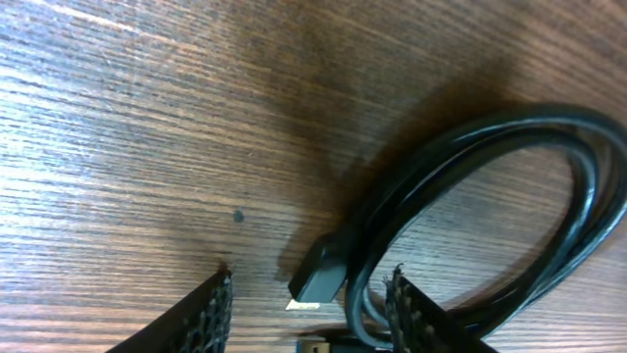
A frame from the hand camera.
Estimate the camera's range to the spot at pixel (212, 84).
The camera is 67 mm from the spot at pixel (212, 84).
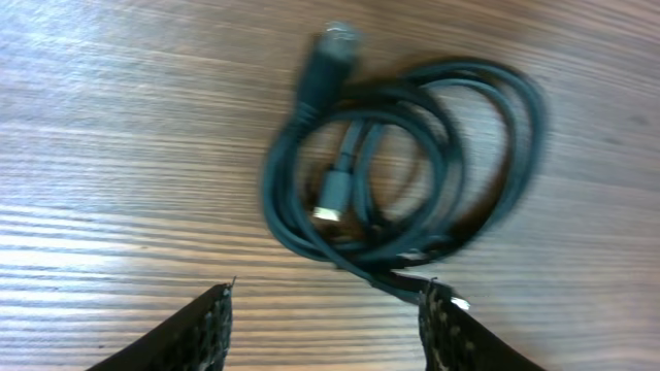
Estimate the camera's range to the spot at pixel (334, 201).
The camera is 166 mm from the spot at pixel (334, 201).
